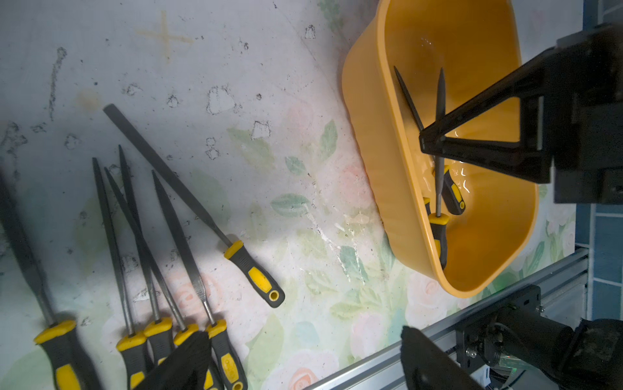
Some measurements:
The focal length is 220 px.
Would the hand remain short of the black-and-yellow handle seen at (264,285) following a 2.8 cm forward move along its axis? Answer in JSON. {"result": true}
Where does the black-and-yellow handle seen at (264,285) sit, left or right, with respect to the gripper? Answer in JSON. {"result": "left"}
